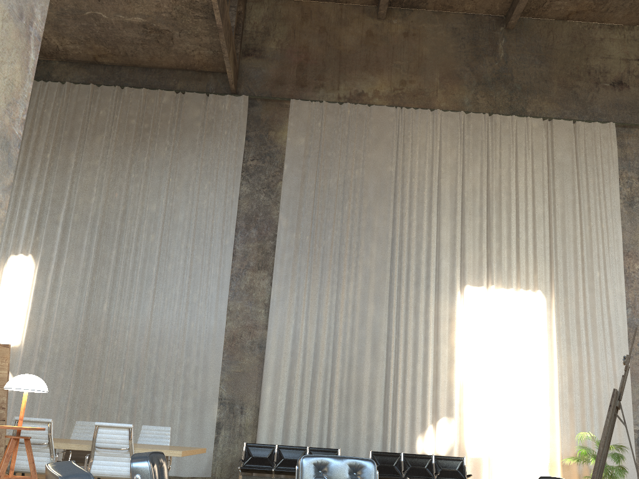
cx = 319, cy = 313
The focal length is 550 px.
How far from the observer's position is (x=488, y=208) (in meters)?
12.4

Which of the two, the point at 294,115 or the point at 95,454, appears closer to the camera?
the point at 95,454

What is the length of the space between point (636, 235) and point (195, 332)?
10.1 meters

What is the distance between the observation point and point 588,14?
13460mm

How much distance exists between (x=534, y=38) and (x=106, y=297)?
39.2 feet

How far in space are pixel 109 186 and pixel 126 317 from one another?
3.08m

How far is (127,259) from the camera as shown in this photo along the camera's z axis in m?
11.9

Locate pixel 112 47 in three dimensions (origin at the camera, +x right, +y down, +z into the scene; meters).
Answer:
(-4.72, -6.07, 12.48)

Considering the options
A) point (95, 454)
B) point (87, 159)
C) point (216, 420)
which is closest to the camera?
point (95, 454)

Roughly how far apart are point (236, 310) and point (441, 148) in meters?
5.99

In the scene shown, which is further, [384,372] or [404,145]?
[404,145]

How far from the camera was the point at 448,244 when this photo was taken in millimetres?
12162

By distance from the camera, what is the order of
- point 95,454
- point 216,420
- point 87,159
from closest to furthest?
point 95,454
point 216,420
point 87,159

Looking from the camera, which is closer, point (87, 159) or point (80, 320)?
point (80, 320)

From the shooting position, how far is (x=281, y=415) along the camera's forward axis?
445 inches

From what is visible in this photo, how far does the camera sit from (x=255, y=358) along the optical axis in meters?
11.6

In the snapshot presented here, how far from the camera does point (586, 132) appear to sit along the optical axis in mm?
12871

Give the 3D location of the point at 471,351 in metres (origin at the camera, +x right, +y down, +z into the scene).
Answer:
(3.23, 0.80, 11.65)

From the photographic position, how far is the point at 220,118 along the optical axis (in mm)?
12693

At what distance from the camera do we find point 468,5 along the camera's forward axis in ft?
44.2

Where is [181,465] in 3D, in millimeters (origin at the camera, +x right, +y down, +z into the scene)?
(-2754, 3043, 10977)

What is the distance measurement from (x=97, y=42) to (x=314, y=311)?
308 inches

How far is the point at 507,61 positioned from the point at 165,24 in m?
8.06
